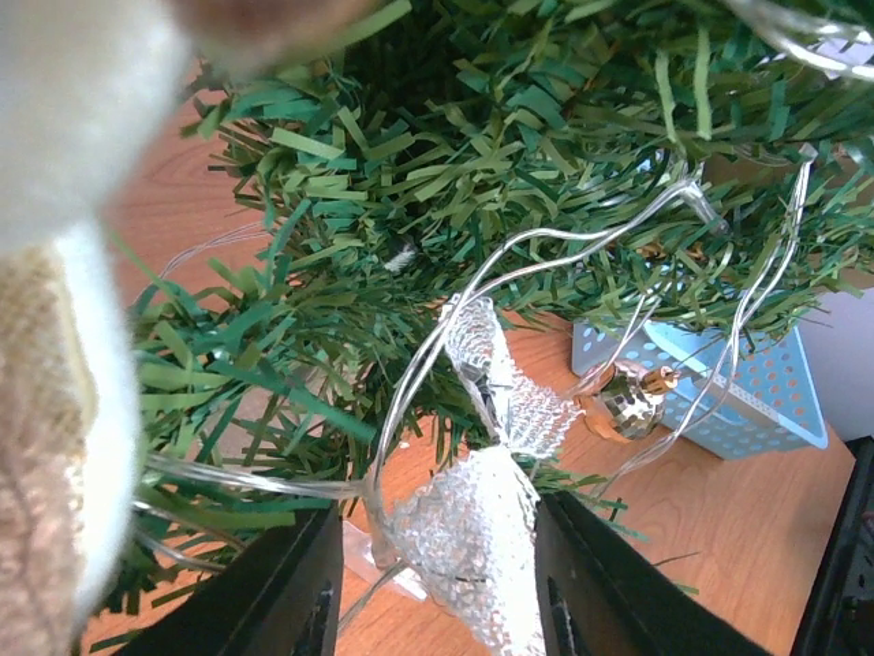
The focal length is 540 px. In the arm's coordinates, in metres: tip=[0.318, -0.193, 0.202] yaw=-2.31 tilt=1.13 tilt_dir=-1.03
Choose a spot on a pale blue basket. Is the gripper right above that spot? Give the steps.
Pale blue basket: at (769, 413)
Going straight down, the gripper lands at: (440, 525)
Offset right in the picture ≈ 0.353 m
Offset up in the picture ≈ 0.155 m
Picture right, in the arm's axes = (cos(yaw), sin(yaw)) = (cos(-2.31), sin(-2.31)) = (-0.674, -0.739)
Picture up, in the arm's axes = (-sin(yaw), cos(yaw)) = (0.739, -0.674)
Move = offset right × picture right + offset up × picture up = 0.353 × (-0.674, -0.739) + 0.155 × (0.739, -0.674) = (-0.123, -0.365) m
Goal = tip + move = (0.318, -0.193) + (-0.123, -0.365) = (0.195, -0.558) m
Distance to move = √((-0.123)² + (-0.365)²) = 0.385 m
Lined up (within 0.02 m)? 0.385 ≥ 0.02, so no
